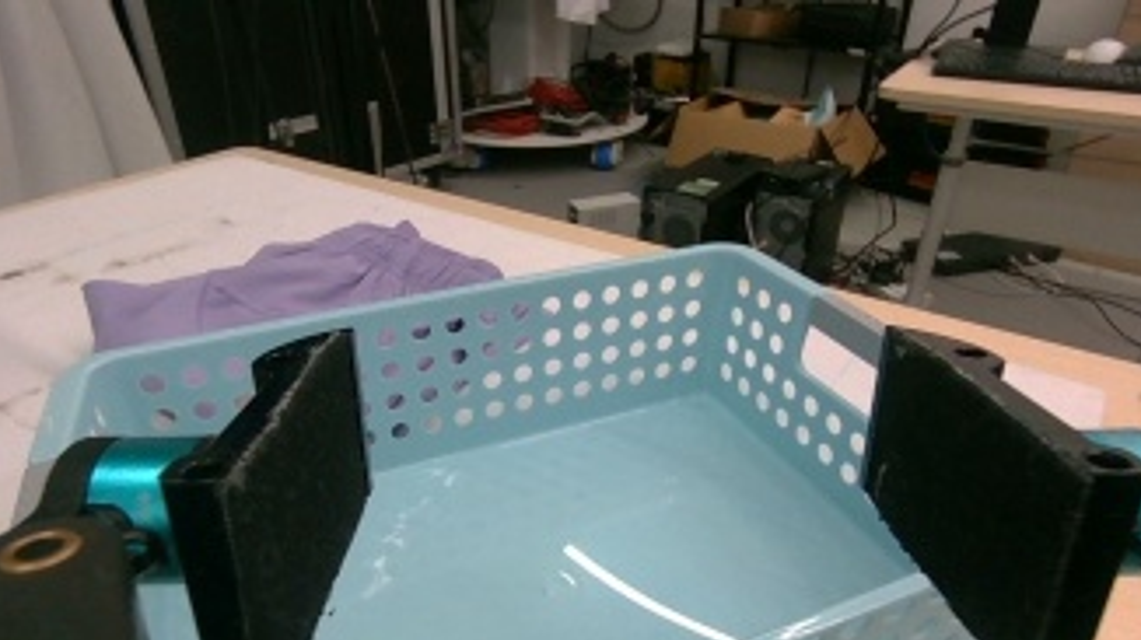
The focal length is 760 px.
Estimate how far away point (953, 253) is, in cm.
220.4
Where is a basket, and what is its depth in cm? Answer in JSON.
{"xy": [635, 613], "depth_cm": 28.6}
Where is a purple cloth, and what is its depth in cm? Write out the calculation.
Position in the image: (369, 264)
Edge pixels: (87, 313), (445, 248)
Size in the image = √((445 - 87)² + (313 - 248)²) = 364 px
Actual size ≈ 20.4 cm
Depth = focal length × actual size / size in the image = 760 × 20.4 / 364 = 42.6 cm
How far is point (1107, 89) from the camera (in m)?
1.243
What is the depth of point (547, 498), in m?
0.341
